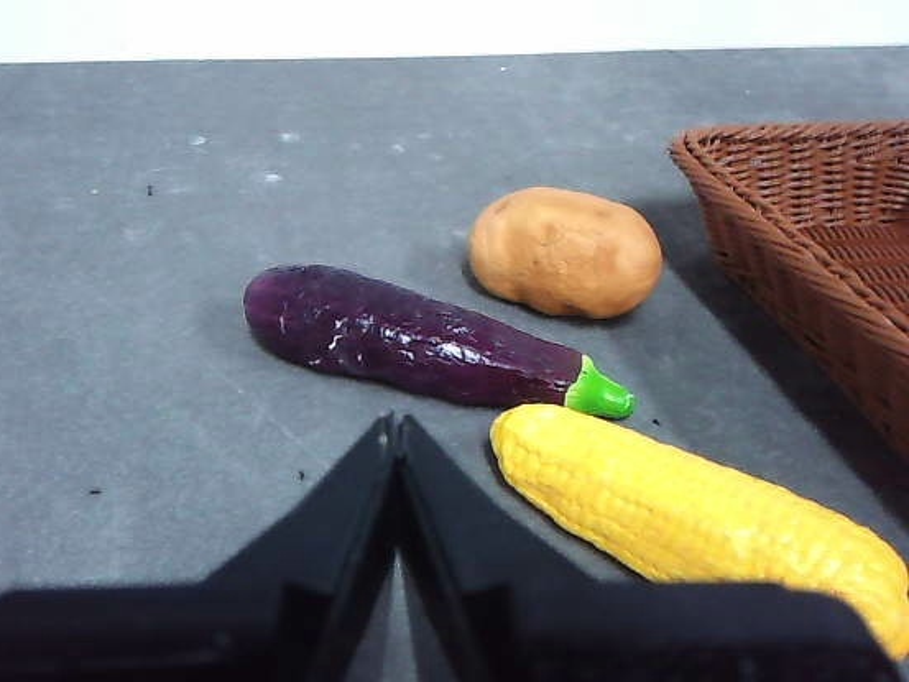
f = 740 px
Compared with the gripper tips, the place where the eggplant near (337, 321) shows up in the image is higher.
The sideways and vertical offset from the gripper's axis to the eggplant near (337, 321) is 0.9 inches left and 1.9 inches down.
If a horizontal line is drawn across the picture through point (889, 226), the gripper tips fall below it.
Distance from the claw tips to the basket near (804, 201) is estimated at 15.3 inches.
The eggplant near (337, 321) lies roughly 7.0 inches from the fingertips.
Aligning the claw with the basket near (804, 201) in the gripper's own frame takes 9.3 inches right and 1.3 inches down.
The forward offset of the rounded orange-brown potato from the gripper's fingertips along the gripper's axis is 8.3 inches.
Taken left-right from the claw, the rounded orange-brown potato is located 2.9 inches right.
